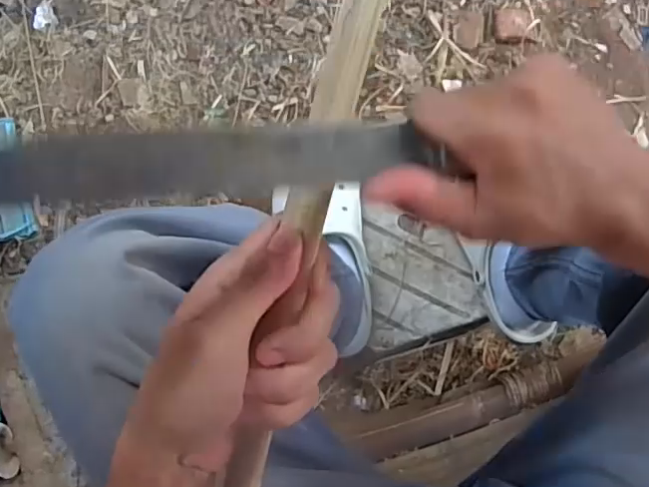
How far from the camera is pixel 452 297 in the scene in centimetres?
74.3

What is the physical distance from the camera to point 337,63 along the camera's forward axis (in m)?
0.242

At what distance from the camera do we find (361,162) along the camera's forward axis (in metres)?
0.237

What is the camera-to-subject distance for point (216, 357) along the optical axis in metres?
0.236

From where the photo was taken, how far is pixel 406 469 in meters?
0.899

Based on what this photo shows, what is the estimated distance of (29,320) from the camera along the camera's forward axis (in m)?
0.309

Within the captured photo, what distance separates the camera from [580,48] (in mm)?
1203

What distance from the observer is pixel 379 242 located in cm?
75.4
